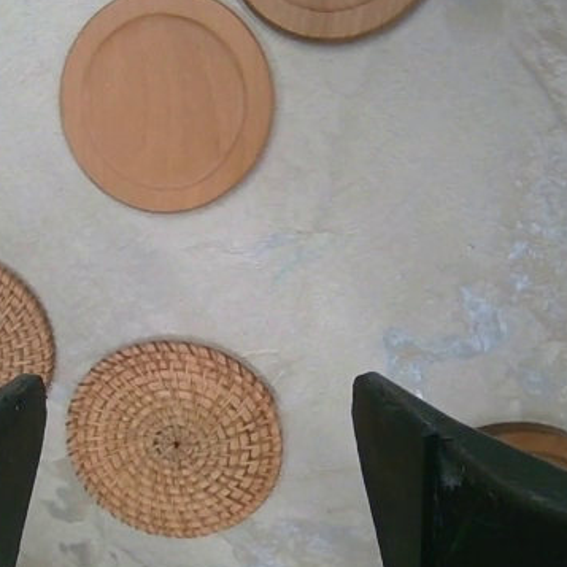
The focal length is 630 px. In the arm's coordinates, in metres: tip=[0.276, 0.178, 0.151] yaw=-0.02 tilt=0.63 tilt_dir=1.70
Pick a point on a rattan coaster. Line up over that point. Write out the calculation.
Rattan coaster: at (175, 437)
Where the gripper would land: (233, 270)
Error right in the image: about -0.028 m
Error up in the image: about -0.084 m
Image right, in the arm's axes = (cos(yaw), sin(yaw)) = (cos(-0.02), sin(-0.02)) = (1.000, -0.020)
Image up, in the arm's axes = (-sin(yaw), cos(yaw)) = (0.020, 1.000)
Move = error right * image right + error up * image up = -0.028 * (1.000, -0.020) + (-0.084) * (0.020, 1.000) = (-0.030, -0.083) m
Target = tip + move = (0.276, 0.178) + (-0.030, -0.083) = (0.246, 0.095) m
Distance to move = sqrt((-0.030)^2 + (-0.083)^2) = 0.088 m
Lined up before moving (within 0.02 m)? 0.088 >= 0.02, so no
